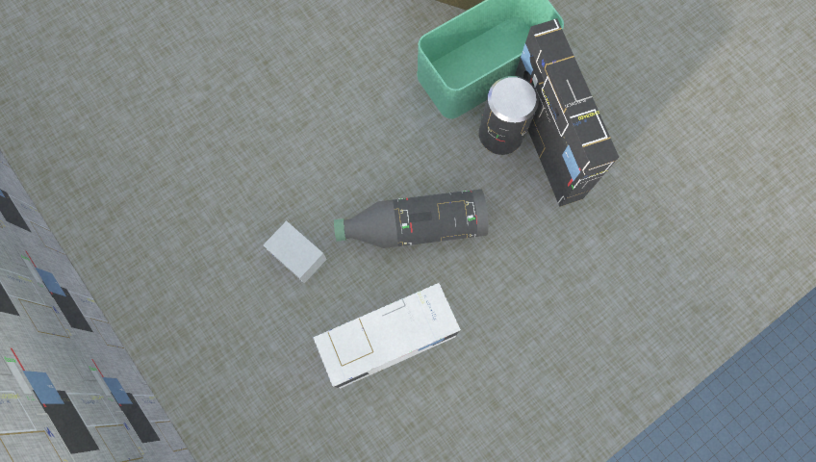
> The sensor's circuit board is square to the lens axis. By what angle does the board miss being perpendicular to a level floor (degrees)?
75
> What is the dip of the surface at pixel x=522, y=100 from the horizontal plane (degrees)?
0
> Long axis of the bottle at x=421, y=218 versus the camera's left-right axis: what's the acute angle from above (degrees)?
7
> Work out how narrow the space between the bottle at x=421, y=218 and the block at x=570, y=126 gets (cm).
10.5
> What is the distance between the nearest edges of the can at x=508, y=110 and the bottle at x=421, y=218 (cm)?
7.0
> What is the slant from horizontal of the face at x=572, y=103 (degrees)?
0
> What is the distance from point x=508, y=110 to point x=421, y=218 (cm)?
17.9
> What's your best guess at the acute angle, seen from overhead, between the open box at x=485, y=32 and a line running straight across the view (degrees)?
32
